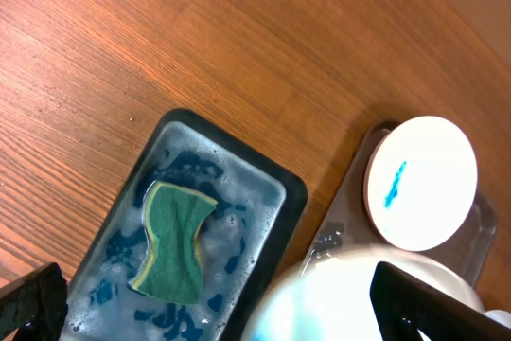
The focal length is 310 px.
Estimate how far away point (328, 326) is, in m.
0.395
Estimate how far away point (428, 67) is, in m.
0.456
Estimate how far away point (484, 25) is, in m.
0.477
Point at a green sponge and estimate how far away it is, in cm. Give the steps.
Position in the image: (172, 241)
Endpoints: (162, 300), (183, 187)
Apparent span = √((183 − 162)² + (300 − 187)²) = 115 px
Physical span ≈ 11.1 cm
Depth = focal length × physical span ÷ apparent span = 310 × 11.1 ÷ 115 = 29.9 cm
